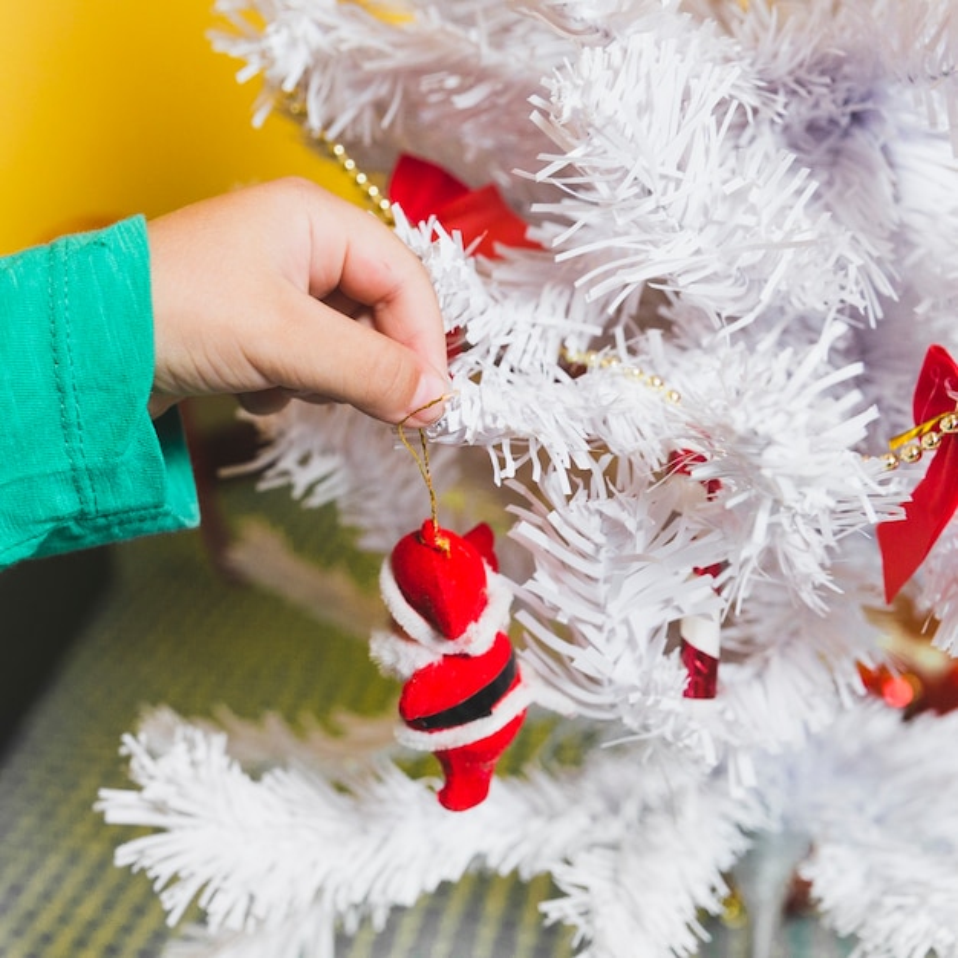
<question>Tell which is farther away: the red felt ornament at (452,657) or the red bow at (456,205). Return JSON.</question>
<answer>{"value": "red bow"}</answer>
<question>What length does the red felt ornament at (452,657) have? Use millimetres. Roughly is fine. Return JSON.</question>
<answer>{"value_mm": 80}</answer>
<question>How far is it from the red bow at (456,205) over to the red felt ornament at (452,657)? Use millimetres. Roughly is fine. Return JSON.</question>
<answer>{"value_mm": 150}</answer>
